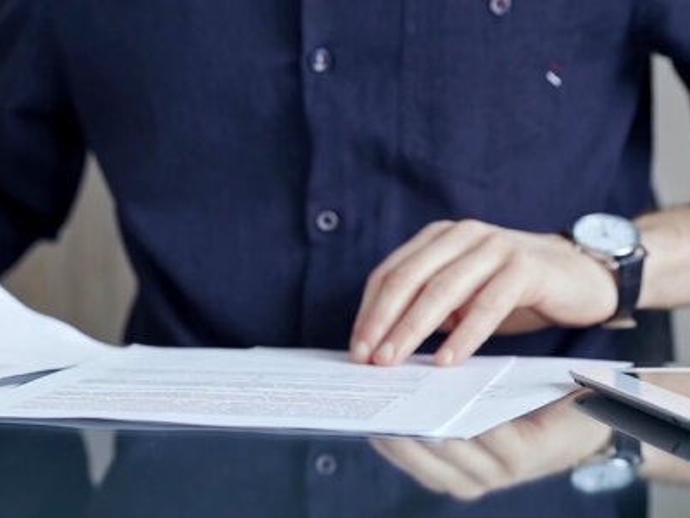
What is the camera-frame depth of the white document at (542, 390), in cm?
60.1
